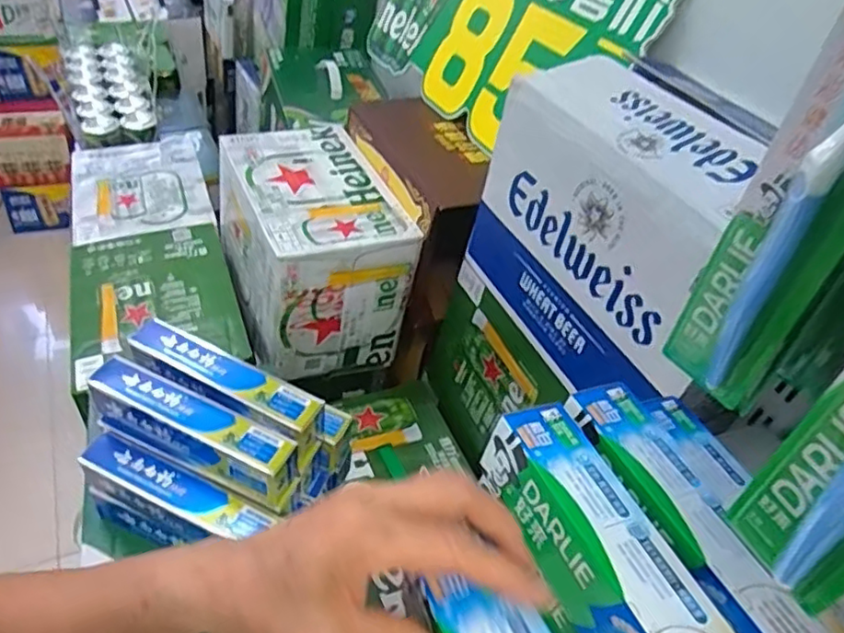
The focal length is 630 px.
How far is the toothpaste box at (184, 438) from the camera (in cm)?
50.3
